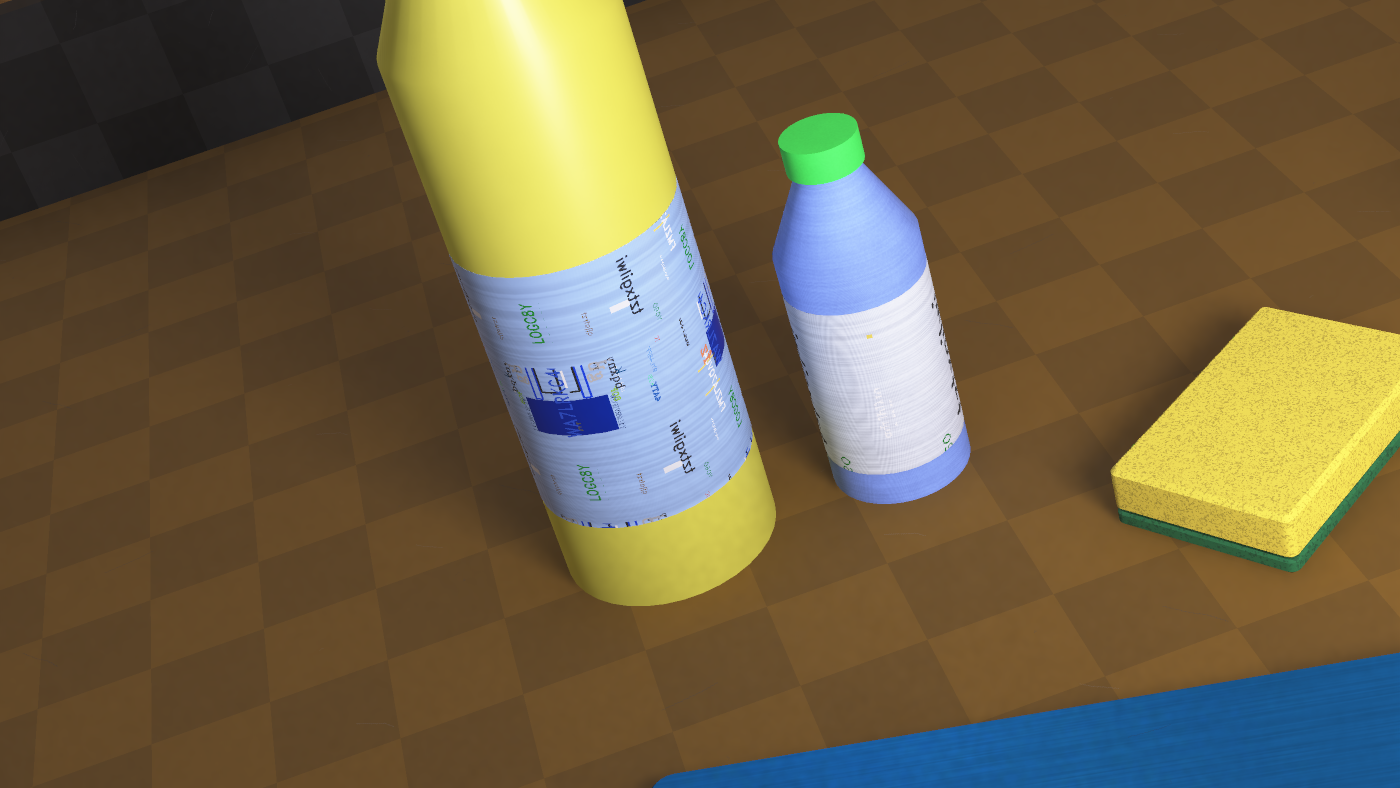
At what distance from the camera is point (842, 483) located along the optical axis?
85.1 cm

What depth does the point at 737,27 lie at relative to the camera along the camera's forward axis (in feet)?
4.097

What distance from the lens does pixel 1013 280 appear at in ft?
3.115

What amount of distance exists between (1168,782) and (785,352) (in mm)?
334

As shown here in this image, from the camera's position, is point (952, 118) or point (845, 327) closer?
point (845, 327)

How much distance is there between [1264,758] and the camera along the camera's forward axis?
0.666m

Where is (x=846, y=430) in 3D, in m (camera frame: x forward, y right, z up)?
(0.825, 0.057, -0.014)

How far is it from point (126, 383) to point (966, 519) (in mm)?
481

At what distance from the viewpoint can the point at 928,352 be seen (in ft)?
2.660

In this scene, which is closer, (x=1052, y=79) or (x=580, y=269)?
(x=580, y=269)

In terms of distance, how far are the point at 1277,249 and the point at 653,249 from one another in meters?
0.312

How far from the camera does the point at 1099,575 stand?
0.774 metres

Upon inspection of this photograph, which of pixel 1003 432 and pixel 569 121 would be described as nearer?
pixel 569 121

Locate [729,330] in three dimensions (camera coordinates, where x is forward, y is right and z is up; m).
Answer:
(0.977, 0.014, 0.029)

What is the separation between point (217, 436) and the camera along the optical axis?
1.018 m

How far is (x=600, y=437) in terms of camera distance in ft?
2.562

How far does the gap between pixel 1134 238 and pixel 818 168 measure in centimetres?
23.7
